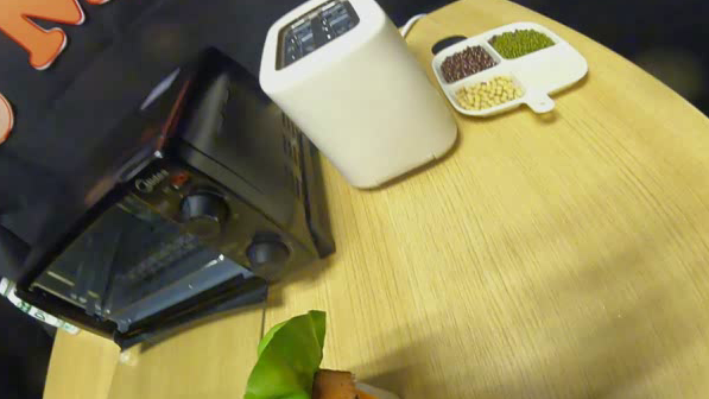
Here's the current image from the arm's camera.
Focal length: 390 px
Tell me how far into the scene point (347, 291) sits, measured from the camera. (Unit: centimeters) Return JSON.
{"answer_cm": 32.5}
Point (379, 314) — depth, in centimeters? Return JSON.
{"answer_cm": 29.8}
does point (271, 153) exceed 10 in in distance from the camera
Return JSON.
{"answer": true}
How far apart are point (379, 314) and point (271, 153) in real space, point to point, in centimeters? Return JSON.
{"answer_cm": 18.8}
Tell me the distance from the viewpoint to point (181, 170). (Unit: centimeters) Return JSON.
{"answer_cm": 23.7}
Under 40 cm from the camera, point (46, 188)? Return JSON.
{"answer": false}
